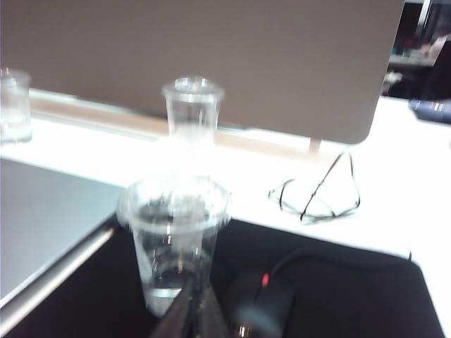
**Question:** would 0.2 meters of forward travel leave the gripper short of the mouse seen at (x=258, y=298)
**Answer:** no

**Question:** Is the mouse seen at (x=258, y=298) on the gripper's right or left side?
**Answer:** right

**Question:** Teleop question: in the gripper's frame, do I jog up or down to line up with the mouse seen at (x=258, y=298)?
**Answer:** down

